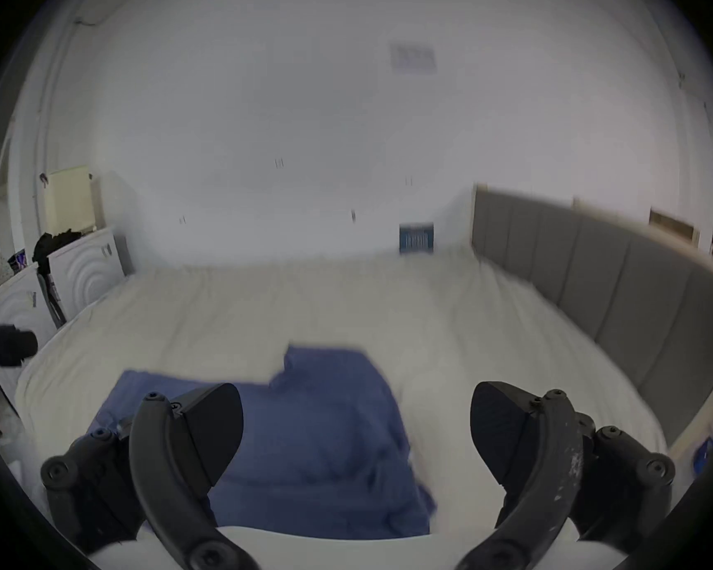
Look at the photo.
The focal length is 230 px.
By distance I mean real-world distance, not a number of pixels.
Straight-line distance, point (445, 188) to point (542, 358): 0.909 m.
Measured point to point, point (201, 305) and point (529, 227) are 1.116 m apart.
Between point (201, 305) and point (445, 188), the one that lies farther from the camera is point (445, 188).
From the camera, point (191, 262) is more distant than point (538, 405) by 1.118 m.
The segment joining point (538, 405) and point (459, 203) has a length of 1.197 m.
